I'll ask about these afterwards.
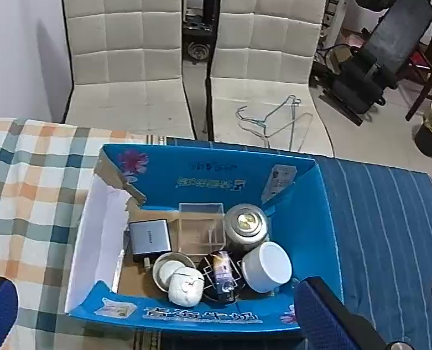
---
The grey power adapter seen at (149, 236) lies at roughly 19 inches from the camera.
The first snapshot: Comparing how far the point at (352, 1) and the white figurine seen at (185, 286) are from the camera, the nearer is the white figurine seen at (185, 286).
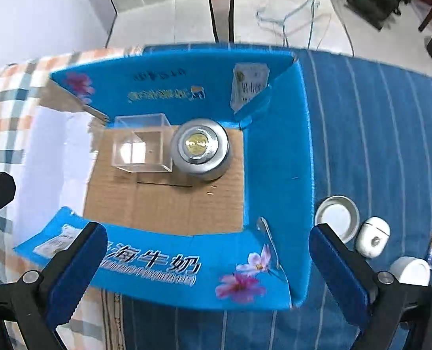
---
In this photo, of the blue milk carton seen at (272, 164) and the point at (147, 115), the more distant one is the point at (147, 115).
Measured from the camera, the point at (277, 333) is 11 inches away.
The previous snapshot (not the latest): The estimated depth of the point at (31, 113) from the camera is 43 inches.
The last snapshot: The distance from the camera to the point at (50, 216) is 11 inches.
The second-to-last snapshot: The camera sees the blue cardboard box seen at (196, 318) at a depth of 16 inches.
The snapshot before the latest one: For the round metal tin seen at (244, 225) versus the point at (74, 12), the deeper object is the point at (74, 12).
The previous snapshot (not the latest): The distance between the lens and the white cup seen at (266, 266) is 18 inches.
